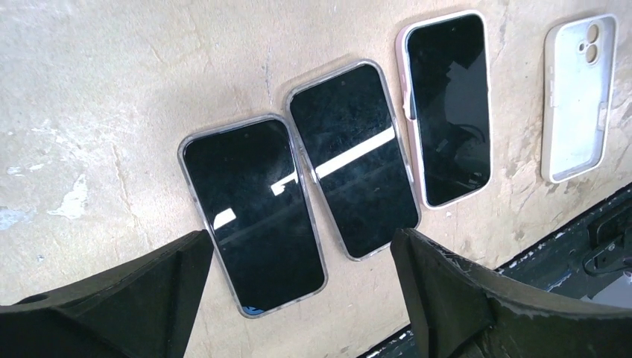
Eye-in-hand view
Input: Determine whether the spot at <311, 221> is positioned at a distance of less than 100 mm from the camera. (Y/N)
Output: N
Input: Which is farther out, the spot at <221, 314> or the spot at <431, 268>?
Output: the spot at <221, 314>
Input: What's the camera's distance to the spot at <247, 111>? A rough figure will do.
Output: ~216 mm
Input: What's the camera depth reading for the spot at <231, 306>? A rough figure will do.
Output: ~253 mm
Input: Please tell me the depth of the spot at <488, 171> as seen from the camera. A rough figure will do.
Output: ~289 mm
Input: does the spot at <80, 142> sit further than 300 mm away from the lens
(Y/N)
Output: N
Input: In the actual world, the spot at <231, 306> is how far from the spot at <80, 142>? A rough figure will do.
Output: ~156 mm
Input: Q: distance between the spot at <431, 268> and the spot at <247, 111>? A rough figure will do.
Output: ~159 mm
